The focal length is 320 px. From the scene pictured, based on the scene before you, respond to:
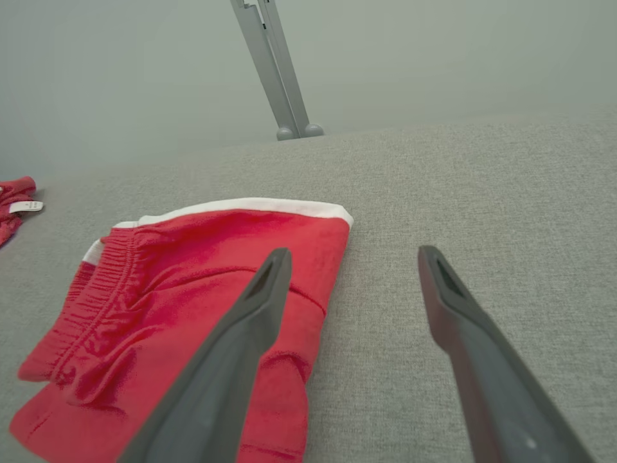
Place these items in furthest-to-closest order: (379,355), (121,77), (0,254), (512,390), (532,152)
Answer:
(121,77), (0,254), (532,152), (379,355), (512,390)

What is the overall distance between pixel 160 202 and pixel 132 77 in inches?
19.90

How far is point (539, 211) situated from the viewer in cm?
21.1

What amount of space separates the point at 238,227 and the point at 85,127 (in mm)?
825

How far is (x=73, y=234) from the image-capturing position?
0.357 metres

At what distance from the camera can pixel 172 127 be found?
77.4 cm

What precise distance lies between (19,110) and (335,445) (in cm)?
107.0

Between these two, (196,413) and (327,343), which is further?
(327,343)

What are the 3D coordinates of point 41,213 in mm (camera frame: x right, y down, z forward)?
(-331, -22, 423)

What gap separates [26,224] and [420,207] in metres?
0.460

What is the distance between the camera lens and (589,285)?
6.52 inches

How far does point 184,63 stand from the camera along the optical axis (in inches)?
25.83

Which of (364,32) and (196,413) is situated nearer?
(196,413)

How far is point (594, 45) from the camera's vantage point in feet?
1.507

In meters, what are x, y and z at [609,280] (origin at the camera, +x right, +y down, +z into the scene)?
(0.176, 0.029, 0.165)

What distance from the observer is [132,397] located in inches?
6.46

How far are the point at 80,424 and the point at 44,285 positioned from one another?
19.0cm

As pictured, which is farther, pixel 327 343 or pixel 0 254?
pixel 0 254

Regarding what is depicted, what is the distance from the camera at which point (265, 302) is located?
8.6cm

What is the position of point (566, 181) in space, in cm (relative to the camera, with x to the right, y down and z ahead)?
(20.0, -3.9, 22.4)

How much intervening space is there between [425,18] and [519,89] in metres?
0.216

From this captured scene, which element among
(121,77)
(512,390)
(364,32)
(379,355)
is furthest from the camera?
(121,77)

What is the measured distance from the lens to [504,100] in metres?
0.556
